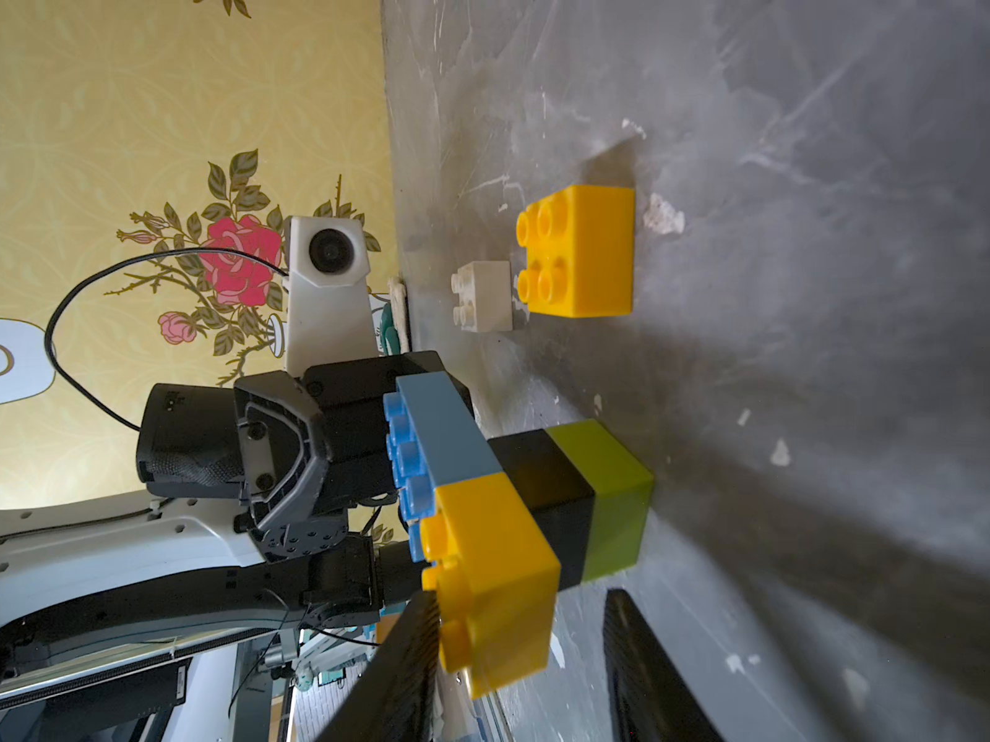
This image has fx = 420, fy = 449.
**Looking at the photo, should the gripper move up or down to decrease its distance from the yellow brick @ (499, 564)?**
up

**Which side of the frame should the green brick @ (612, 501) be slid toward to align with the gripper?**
left

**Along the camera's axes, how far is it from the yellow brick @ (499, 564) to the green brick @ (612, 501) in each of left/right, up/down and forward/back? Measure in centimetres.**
2.9 right, 0.4 up, 2.8 forward

